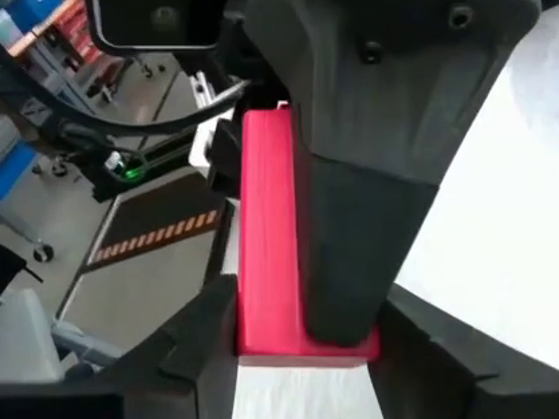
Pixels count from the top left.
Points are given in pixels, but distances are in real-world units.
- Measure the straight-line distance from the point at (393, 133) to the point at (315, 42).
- 2.0 centimetres
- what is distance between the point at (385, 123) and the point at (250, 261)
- 3.9 centimetres
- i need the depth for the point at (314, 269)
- 8.2 centimetres
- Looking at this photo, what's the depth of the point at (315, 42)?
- 7.5 centimetres
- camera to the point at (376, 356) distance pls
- 8.9 centimetres
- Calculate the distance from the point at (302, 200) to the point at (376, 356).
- 3.5 centimetres
